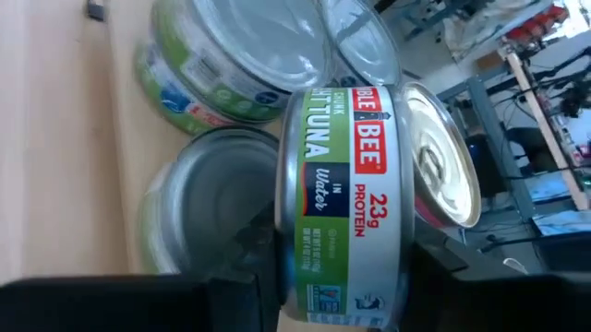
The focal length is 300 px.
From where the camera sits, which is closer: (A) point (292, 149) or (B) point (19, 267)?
(A) point (292, 149)

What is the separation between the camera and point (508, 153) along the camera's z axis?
2.213 metres

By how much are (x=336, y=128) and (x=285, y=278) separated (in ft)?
0.143

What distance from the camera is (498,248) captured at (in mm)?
2575

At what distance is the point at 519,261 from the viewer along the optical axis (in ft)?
8.419

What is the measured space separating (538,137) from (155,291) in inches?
110.36

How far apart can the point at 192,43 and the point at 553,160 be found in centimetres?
271.1

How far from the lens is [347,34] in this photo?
18.4 centimetres

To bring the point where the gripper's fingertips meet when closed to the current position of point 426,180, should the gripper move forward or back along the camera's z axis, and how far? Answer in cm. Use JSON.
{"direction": "forward", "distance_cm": 3.4}

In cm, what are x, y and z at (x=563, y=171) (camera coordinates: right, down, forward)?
(178.5, 3.2, 197.5)

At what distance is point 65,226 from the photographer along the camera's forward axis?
153 mm

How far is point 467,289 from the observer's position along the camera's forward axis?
0.051 metres

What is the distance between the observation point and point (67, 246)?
15.1 cm

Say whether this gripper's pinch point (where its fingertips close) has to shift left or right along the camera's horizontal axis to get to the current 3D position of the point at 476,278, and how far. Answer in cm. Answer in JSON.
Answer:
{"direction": "right", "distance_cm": 2.2}

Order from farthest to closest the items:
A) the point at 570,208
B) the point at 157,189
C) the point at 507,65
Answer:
1. the point at 507,65
2. the point at 570,208
3. the point at 157,189

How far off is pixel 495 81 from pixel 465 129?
446 millimetres

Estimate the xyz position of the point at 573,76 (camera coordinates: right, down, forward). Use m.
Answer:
(2.046, -0.662, 2.184)

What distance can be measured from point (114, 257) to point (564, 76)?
3.054 meters

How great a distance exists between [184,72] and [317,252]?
10.3 cm

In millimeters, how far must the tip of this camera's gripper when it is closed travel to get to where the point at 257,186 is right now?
34

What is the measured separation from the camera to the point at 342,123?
0.281 feet

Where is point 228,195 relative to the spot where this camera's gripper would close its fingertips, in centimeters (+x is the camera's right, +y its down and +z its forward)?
(-3.8, -0.7, 1.4)

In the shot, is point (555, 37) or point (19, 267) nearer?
point (19, 267)

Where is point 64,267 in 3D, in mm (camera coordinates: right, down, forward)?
(-114, 50, 147)

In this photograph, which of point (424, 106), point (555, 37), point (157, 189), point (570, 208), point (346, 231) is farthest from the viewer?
point (555, 37)

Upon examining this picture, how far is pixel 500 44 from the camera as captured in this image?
3.339m

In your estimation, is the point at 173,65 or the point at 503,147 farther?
the point at 503,147
